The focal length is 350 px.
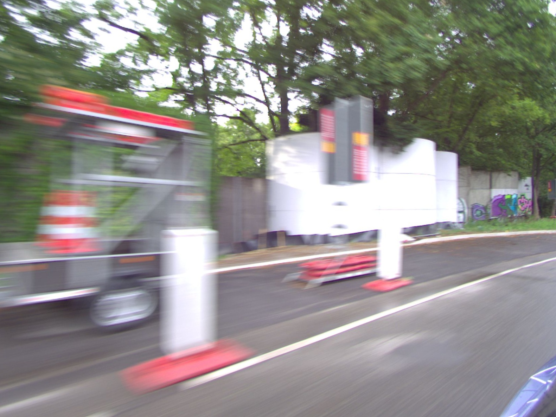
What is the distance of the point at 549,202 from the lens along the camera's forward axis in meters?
38.5

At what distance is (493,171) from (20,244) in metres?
32.5

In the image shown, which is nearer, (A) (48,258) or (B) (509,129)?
(A) (48,258)

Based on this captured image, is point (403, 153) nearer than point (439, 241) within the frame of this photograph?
No

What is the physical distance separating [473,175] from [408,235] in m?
15.1

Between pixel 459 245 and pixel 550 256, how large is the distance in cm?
261

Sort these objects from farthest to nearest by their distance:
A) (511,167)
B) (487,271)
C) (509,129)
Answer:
(511,167), (509,129), (487,271)

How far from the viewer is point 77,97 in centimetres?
368

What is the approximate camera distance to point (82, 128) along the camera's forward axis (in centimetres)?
451

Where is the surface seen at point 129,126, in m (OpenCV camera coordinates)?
(-1.78, -0.94, 4.08)

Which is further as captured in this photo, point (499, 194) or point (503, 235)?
point (499, 194)

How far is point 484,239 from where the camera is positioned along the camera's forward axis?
14.8 m

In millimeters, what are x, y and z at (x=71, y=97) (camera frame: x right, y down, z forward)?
(-2223, -1153, 3648)

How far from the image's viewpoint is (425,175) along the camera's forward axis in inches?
630

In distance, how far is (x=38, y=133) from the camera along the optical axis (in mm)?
5170

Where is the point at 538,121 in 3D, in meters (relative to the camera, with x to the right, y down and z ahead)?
(21.10, -6.84, 29.29)

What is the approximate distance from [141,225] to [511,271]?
8.02 meters

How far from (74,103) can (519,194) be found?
41.9 m

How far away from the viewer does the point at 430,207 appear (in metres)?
15.9

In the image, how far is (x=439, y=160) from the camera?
1909 cm

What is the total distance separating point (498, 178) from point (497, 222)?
8293 mm

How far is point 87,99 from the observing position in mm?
3769

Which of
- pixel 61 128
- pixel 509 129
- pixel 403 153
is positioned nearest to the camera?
pixel 61 128
